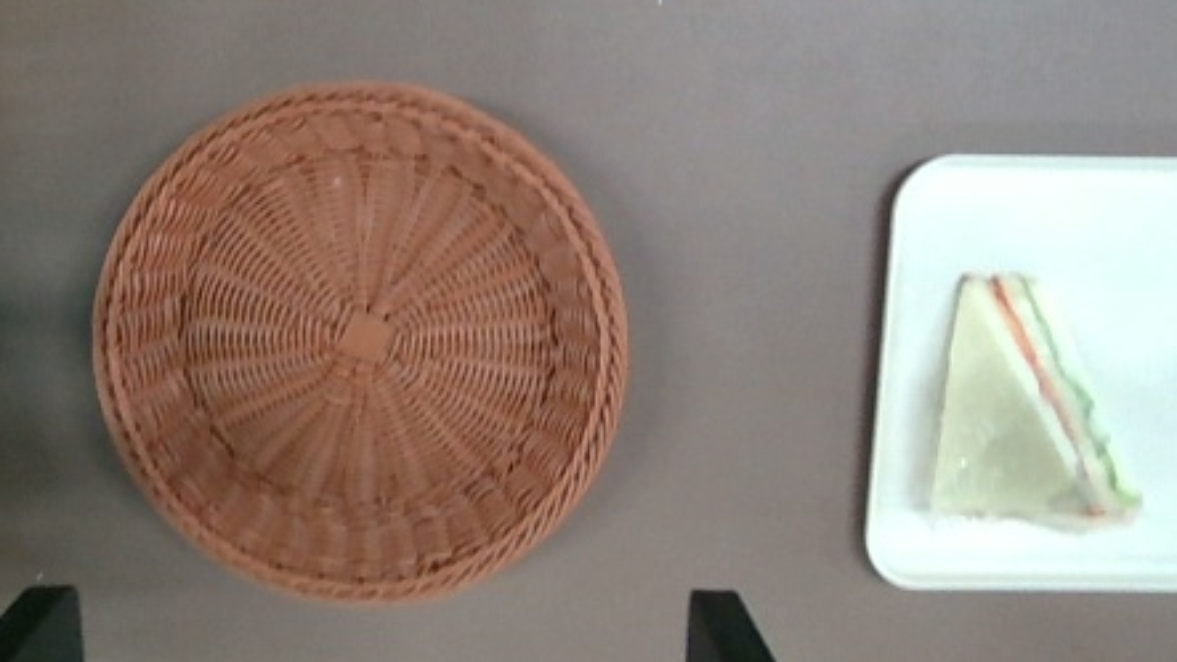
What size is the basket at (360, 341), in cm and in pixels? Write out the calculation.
Real size: about 29.0 cm
Edge pixels: (94, 342), (625, 342)
Apparent size = 625 - 94 = 531 px
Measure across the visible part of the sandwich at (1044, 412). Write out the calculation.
Real size: about 12.4 cm
Edge pixels: (1033, 519), (1054, 320)
Apparent size = sqrt((1054 - 1033)^2 + (519 - 320)^2) = 200 px
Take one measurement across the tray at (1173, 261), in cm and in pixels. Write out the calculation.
Real size: about 26.6 cm
Edge pixels: (1088, 587), (1093, 159)
Apparent size = sqrt((1093 - 1088)^2 + (587 - 159)^2) = 428 px
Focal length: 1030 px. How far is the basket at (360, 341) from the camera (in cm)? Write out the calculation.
Distance = focal length * real size / apparent size = 1030 * 29.0 / 531 = 56.3 cm
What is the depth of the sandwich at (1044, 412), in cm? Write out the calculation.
Distance = focal length * real size / apparent size = 1030 * 12.4 / 200 = 63.9 cm
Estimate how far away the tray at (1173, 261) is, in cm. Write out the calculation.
Distance = focal length * real size / apparent size = 1030 * 26.6 / 428 = 64.0 cm
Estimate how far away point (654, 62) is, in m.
0.589
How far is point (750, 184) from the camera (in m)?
0.600
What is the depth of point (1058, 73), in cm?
58.8
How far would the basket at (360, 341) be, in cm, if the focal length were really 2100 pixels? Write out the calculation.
Distance = focal length * real size / apparent size = 2100 * 29.0 / 531 = 114.7 cm
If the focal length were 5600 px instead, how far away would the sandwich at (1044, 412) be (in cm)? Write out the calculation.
Distance = focal length * real size / apparent size = 5600 * 12.4 / 200 = 347.2 cm
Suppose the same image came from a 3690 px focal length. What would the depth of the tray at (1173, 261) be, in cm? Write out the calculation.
Distance = focal length * real size / apparent size = 3690 * 26.6 / 428 = 229.3 cm
